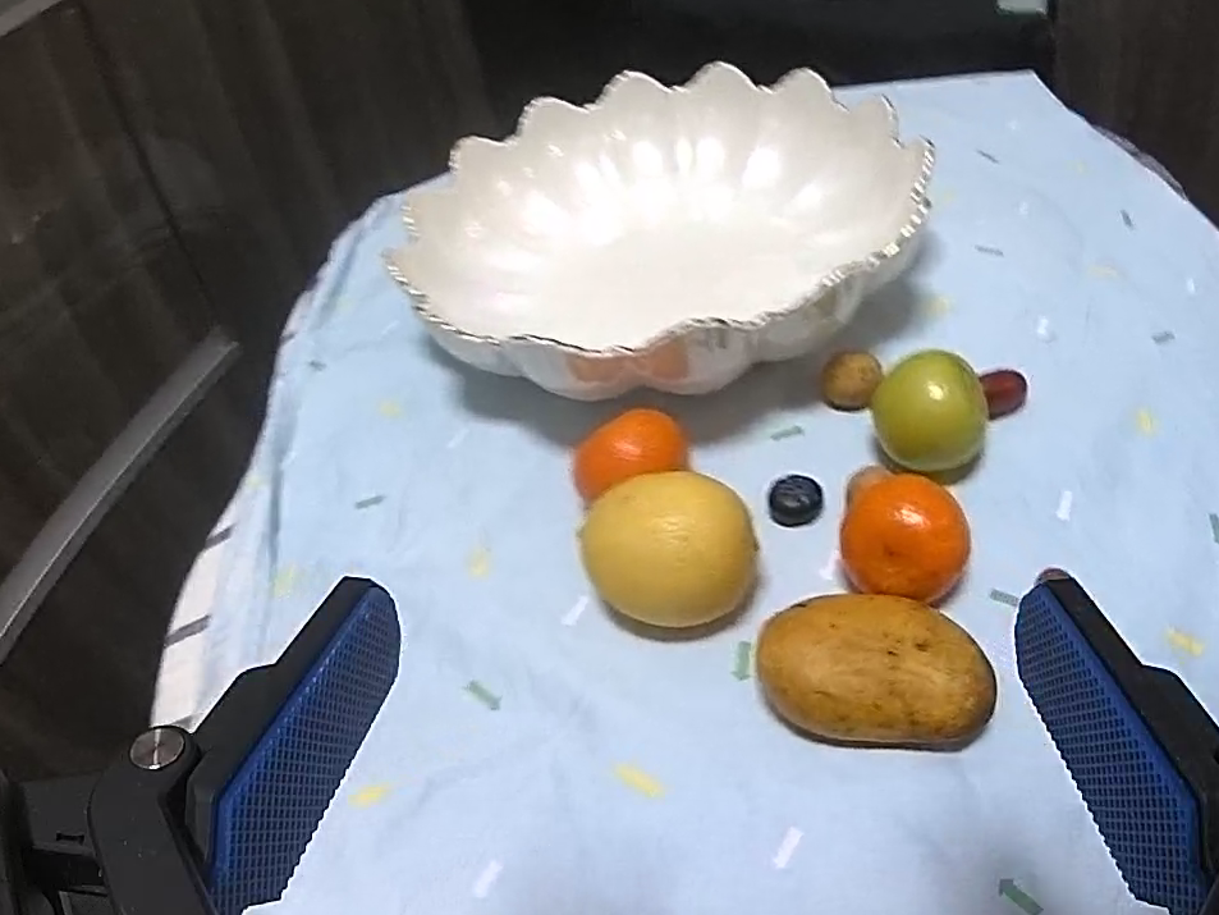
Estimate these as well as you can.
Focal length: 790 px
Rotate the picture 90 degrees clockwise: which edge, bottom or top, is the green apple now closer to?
bottom
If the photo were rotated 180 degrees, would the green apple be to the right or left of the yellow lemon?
left
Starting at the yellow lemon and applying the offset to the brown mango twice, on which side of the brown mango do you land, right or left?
right
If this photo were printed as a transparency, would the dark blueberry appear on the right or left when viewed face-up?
right
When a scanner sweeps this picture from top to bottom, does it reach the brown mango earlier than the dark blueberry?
no
